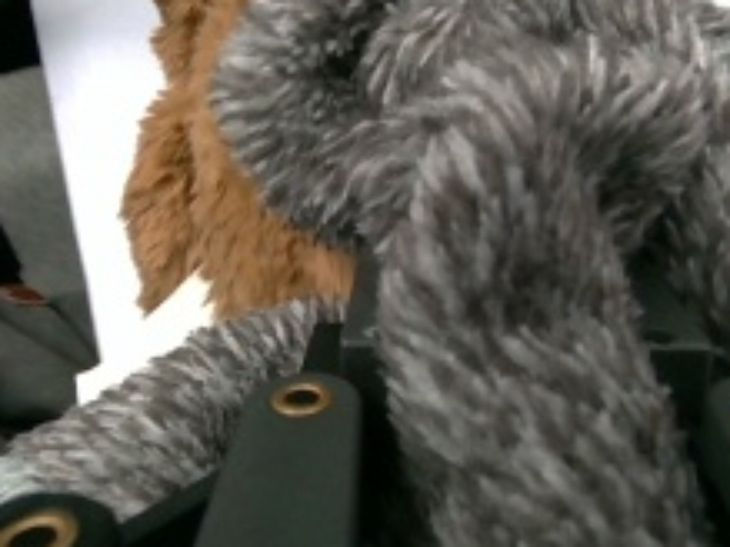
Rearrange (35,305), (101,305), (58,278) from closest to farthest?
(101,305) < (35,305) < (58,278)

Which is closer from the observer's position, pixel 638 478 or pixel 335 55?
pixel 638 478

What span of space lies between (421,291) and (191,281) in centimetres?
20.7

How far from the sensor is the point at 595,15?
91 millimetres

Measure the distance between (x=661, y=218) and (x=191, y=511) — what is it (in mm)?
64

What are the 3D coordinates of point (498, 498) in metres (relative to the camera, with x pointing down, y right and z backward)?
(0.020, 0.012, -0.066)

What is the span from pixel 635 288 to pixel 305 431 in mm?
44

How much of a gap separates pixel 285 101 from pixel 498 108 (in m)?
0.04

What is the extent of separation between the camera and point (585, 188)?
0.08 m

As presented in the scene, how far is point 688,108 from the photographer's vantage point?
0.270ft

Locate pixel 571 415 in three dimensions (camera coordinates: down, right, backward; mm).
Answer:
(13, 19, -67)

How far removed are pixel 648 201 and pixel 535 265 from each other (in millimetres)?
22

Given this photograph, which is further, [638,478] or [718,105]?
[718,105]

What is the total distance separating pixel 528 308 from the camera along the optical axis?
7.3 centimetres

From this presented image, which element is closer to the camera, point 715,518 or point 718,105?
point 715,518

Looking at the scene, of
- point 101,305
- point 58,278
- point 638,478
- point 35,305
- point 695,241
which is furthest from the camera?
point 58,278

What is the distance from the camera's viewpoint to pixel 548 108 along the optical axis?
76mm

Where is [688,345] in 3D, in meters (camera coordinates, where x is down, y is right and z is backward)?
(0.008, 0.035, -0.077)

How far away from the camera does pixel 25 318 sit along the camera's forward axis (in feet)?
1.28

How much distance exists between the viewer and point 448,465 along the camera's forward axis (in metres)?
0.07

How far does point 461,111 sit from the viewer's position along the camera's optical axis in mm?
77

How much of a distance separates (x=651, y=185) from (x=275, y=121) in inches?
1.98

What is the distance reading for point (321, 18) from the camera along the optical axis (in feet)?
0.32
